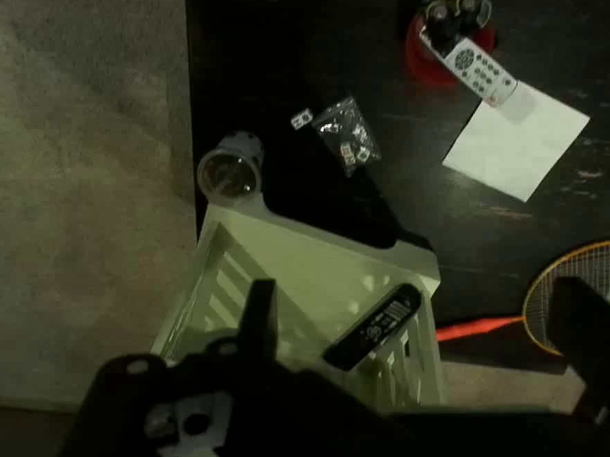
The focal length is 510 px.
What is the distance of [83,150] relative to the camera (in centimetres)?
136.7

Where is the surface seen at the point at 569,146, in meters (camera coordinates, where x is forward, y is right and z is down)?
(0.797, 0.419, -0.130)

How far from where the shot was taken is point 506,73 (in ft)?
2.259

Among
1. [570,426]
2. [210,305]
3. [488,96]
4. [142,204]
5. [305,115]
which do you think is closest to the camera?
[570,426]

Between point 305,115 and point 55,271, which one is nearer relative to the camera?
point 305,115

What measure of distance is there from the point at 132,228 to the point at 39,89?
0.427 meters

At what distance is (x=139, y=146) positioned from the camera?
4.407ft

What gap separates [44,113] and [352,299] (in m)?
0.956

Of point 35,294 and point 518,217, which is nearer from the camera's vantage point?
point 518,217

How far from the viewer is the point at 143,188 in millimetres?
1410

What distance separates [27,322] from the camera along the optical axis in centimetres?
173.3

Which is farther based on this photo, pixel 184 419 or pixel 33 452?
pixel 33 452

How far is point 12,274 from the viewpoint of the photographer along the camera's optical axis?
5.325 feet

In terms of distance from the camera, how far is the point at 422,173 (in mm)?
851

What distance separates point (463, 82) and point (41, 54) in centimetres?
103.0

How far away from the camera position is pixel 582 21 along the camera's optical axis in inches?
27.54

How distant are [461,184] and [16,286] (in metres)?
1.447

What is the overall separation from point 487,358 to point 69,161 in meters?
1.163

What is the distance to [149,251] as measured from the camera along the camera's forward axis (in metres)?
1.520

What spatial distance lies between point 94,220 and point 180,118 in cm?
42.8

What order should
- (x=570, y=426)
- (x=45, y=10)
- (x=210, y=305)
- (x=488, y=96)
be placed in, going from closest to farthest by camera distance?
(x=570, y=426) → (x=488, y=96) → (x=210, y=305) → (x=45, y=10)

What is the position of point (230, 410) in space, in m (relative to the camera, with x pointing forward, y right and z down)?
(0.112, -0.016, 0.040)

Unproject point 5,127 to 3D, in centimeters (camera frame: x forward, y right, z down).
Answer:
(135.7, -78.1, -26.2)
